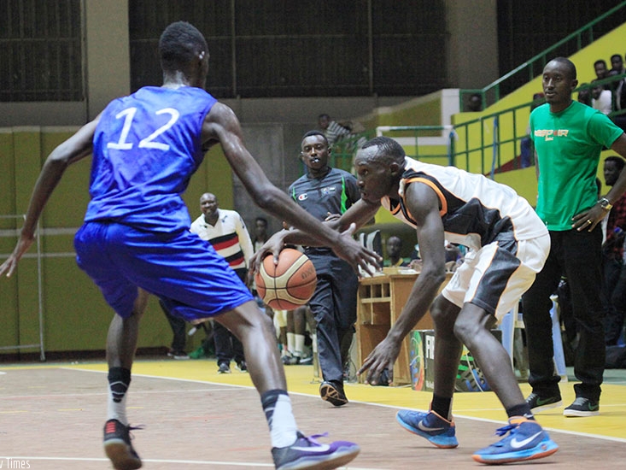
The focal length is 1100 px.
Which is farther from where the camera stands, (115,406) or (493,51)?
(493,51)

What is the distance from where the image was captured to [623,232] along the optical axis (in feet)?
41.4

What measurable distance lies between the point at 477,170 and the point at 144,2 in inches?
346

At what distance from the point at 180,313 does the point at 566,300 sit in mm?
7944

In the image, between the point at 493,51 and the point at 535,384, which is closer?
the point at 535,384

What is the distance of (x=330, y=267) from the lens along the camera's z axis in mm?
9085

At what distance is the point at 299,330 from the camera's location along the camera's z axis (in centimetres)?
1624

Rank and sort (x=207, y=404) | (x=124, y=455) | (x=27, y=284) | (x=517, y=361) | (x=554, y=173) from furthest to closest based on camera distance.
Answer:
(x=27, y=284), (x=517, y=361), (x=207, y=404), (x=554, y=173), (x=124, y=455)

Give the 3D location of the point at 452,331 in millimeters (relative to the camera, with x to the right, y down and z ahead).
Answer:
(763, 526, 6012)

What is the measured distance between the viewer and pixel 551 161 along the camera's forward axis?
7474mm

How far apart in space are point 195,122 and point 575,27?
2080 cm

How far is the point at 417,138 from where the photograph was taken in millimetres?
19133

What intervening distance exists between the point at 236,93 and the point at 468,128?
6051 mm

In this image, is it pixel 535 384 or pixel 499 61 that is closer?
pixel 535 384

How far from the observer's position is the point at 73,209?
22005 mm

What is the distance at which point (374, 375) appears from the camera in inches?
190

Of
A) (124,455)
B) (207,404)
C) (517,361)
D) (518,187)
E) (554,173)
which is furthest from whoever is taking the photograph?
(518,187)

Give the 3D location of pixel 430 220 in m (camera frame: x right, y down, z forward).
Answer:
(0.58, -0.07, 5.41)

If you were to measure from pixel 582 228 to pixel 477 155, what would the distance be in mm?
12556

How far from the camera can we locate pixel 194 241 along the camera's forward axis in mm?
4655

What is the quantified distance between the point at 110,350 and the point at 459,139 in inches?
616

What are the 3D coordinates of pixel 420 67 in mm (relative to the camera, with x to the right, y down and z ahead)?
(2381, -3714, 24287)

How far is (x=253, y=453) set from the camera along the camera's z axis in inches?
223
